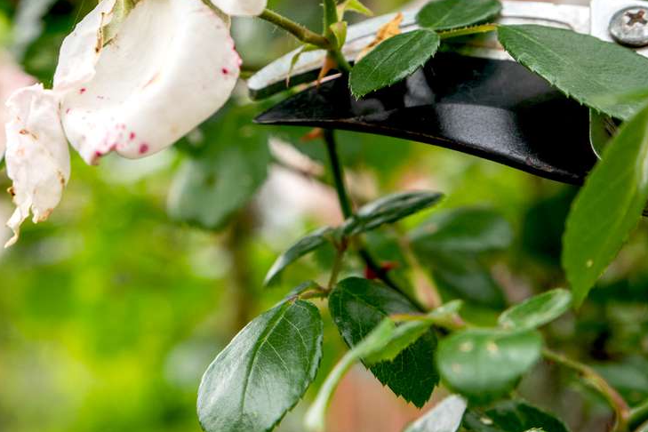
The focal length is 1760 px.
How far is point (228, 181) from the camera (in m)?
0.38
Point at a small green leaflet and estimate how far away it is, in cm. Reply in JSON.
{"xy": [617, 194], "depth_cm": 24.3}
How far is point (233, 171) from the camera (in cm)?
37.8
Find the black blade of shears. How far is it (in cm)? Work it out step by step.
Location: (460, 114)
Edges: (254, 119), (588, 130)
Span in pixels = sqrt((588 - 254)^2 + (130 - 119)^2) = 334 px
True span ≈ 5.6 cm
Depth = focal length * true span / span in pixels = 1760 * 5.6 / 334 = 29.5 cm
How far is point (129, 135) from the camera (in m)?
0.25
